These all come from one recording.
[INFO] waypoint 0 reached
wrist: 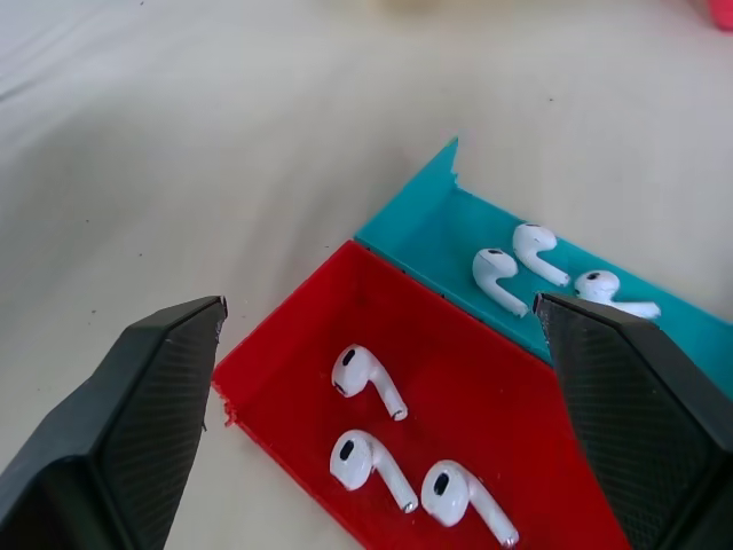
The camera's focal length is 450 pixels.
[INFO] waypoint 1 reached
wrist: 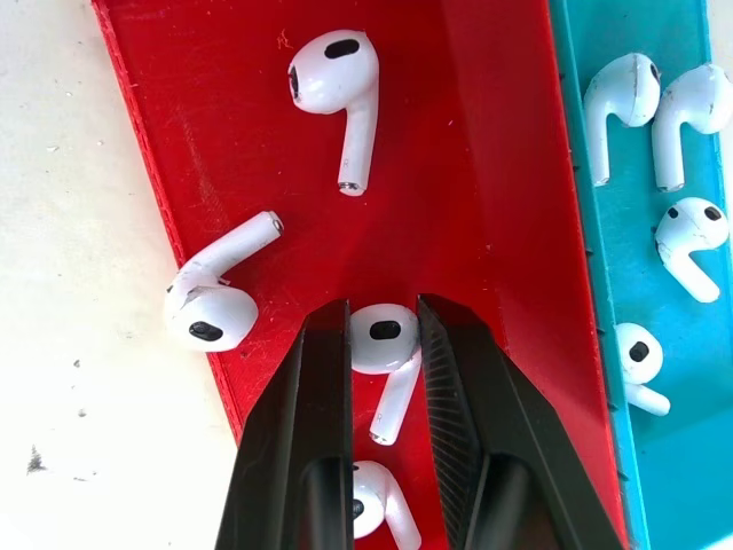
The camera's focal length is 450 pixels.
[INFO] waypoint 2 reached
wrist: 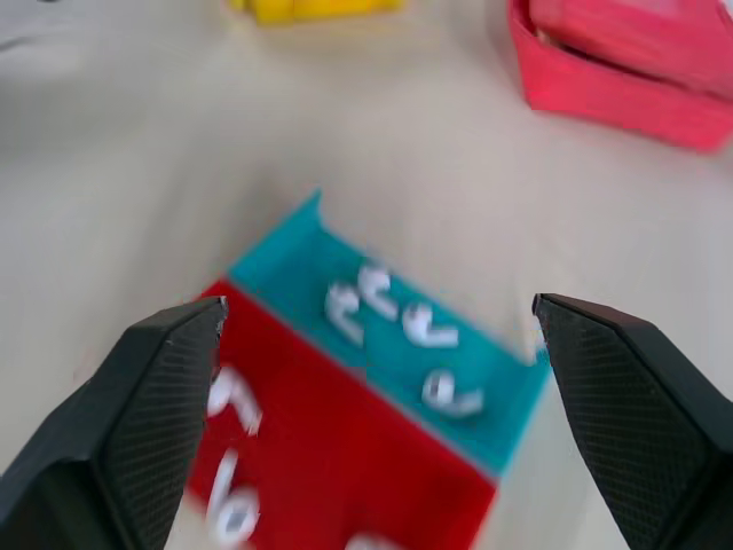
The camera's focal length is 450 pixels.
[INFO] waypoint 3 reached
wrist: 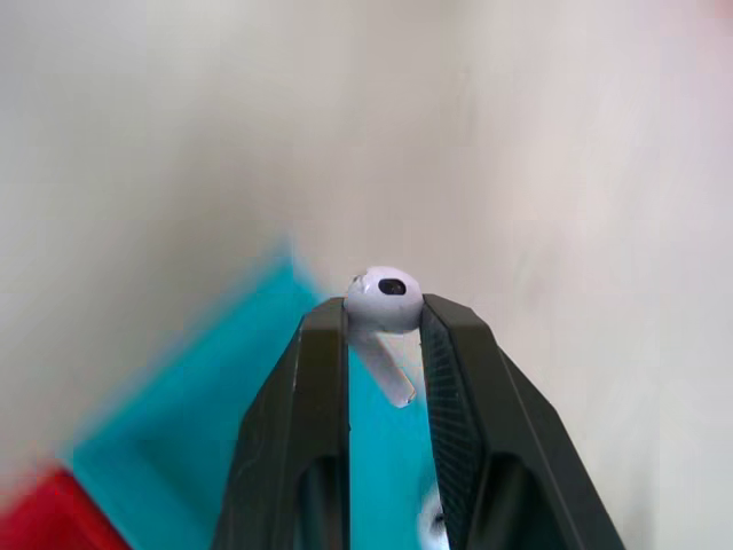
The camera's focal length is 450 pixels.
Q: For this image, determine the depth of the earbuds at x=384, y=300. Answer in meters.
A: 0.095
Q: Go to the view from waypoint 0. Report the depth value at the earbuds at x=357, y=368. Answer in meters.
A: 0.162
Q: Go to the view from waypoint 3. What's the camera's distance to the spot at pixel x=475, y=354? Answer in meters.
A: 0.071
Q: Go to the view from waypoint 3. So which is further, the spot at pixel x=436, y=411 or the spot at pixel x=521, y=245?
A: spot at pixel x=521, y=245
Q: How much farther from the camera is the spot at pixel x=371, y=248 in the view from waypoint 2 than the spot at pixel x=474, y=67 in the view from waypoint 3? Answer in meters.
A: 0.093
